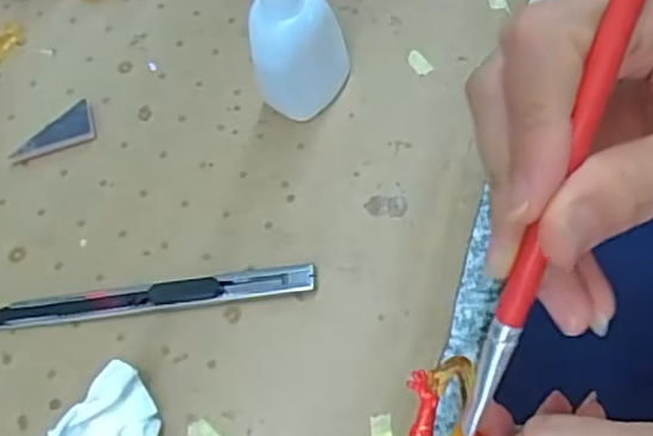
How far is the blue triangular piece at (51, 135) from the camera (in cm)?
34.6
